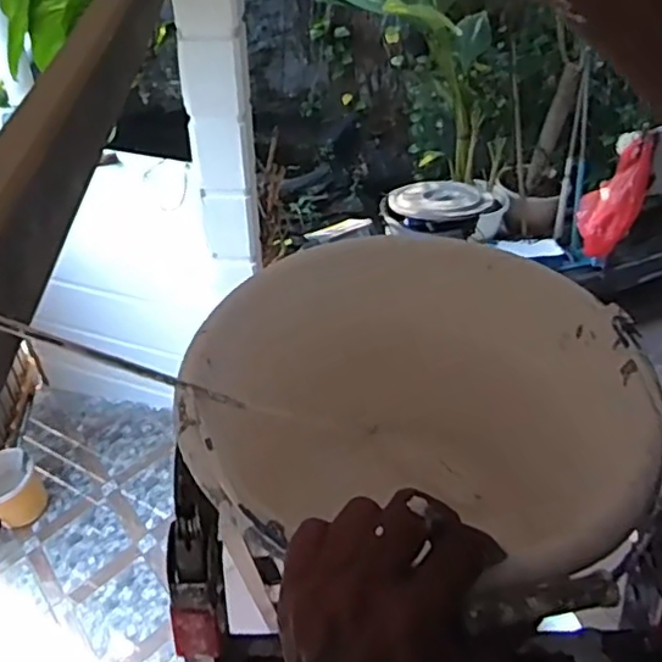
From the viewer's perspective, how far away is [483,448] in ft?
1.89

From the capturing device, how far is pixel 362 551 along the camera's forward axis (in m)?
0.32

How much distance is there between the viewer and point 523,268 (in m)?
0.52

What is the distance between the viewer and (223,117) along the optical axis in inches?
86.96

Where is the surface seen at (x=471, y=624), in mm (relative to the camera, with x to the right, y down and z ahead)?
(62, 130, 320)

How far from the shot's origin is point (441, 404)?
584mm

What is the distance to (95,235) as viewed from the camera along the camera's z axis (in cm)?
271.3

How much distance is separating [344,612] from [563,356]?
0.28m

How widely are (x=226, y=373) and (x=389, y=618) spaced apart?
0.760 ft

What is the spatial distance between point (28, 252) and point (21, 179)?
64mm

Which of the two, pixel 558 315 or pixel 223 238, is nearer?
pixel 558 315

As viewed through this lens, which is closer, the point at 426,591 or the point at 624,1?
the point at 624,1

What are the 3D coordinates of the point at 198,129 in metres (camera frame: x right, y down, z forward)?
(-0.440, -0.666, 2.227)

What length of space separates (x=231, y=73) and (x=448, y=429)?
182.1 centimetres

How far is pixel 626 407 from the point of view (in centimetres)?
44.9

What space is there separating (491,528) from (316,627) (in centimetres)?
29.5

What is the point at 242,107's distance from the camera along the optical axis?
2.21 metres

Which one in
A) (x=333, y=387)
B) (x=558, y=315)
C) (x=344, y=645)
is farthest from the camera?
(x=333, y=387)

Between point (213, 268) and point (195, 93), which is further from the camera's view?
point (213, 268)

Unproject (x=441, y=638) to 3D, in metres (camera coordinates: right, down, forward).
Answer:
(0.047, 0.131, 0.307)

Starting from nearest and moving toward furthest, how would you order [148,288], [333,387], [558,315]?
[558,315], [333,387], [148,288]

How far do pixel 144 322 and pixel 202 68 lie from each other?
3.845ft

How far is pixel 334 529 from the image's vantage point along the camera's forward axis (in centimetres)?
33.2
